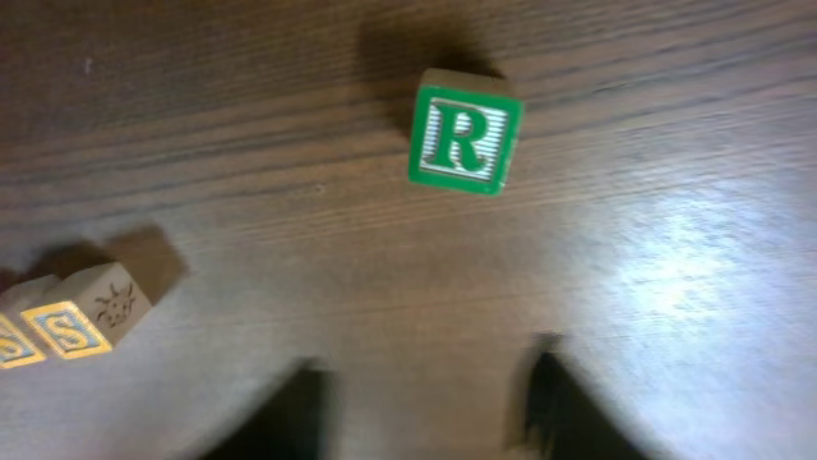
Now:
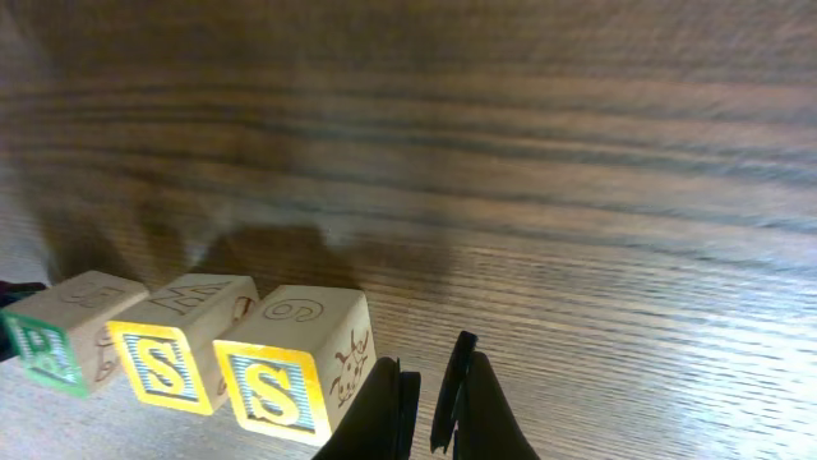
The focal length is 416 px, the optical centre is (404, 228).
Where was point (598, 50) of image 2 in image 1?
[150, 112]
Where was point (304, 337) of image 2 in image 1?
[70, 299]
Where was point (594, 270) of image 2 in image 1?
[216, 218]
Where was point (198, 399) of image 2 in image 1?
[34, 353]
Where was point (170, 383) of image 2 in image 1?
[14, 350]
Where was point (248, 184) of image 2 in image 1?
[23, 222]
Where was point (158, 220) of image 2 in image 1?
out of view
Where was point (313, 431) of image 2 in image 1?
[99, 345]
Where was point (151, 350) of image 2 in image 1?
out of view
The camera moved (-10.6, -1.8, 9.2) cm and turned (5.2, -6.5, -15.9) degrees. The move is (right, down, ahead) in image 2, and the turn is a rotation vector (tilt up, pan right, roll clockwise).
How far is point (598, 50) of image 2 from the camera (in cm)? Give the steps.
Same point in image 1: (150, 112)
Lens distortion: small
With the camera's turn undone = (150, 112) rotated by (-5.2, 6.5, 15.9) degrees = (248, 103)
Parallax in x = 248 − 598 = -350 px
Pixels from centre = 248 − 404 = -156 px
Depth = (focal length × move right − pixels from centre × move ahead) ÷ parallax = (416 × (-10.6) − (-156) × 9.2) ÷ (-350) = (-4409.6 − (-1435.2)) ÷ (-350) = -2974.4 ÷ (-350) = 8.5 cm
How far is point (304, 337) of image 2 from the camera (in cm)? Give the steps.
Same point in image 1: (70, 299)
Lens distortion: small
With the camera's turn undone = (70, 299) rotated by (-5.2, 6.5, 15.9) degrees = (128, 249)
Parallax in x = 128 − 304 = -176 px
Pixels from centre = 128 − 404 = -276 px
Depth = (focal length × move right − pixels from centre × move ahead) ÷ parallax = (416 × (-10.6) − (-276) × 9.2) ÷ (-176) = (-4409.6 − (-2539.2)) ÷ (-176) = -1870.4 ÷ (-176) = 10.6 cm
